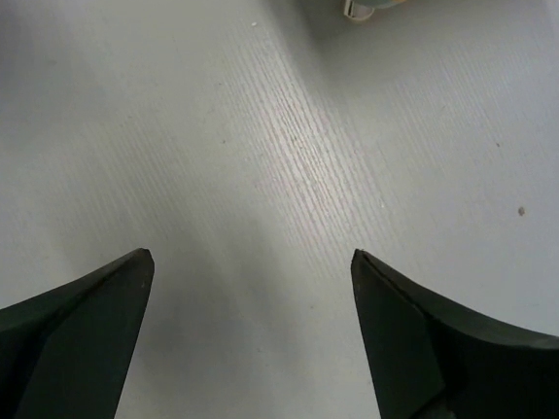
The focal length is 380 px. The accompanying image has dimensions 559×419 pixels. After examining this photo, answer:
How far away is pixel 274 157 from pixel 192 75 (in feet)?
0.28

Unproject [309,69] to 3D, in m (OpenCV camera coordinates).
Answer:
(0.022, -0.105, 0.288)

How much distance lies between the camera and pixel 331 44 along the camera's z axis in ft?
0.94

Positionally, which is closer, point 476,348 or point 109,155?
point 476,348

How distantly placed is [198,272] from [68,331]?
201mm

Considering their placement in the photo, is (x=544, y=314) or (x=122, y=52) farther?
(x=544, y=314)

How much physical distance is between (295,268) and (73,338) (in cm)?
21.2

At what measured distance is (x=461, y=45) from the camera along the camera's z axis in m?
0.29

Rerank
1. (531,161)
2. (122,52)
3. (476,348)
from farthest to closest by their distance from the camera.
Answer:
(531,161)
(122,52)
(476,348)

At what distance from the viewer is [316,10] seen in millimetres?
286

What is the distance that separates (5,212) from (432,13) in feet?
1.17

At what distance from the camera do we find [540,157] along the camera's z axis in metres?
0.30

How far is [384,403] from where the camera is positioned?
4.49 inches

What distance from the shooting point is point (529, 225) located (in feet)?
0.99

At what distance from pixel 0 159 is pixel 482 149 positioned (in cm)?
36.6

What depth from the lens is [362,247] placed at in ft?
0.97

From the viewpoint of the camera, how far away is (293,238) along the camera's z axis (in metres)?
0.29

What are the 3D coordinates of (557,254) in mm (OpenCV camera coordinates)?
(221, 36, 305)

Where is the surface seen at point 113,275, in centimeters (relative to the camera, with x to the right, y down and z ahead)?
(-5.0, 2.0, 11.3)

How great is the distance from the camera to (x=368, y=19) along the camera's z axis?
28.9cm

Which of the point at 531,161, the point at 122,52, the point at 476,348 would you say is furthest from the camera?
the point at 531,161

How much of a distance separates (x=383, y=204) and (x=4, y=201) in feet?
0.94
